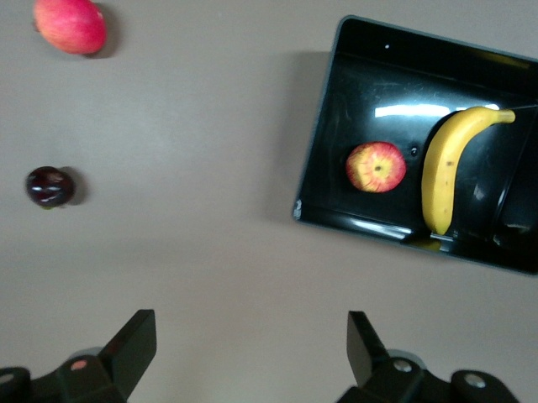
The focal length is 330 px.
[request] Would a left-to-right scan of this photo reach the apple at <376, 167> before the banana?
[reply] yes
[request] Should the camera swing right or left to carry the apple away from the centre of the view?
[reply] left
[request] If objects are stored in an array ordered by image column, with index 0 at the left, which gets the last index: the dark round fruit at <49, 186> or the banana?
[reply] the banana
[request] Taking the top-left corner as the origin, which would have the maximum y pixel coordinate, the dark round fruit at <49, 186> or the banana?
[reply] the dark round fruit
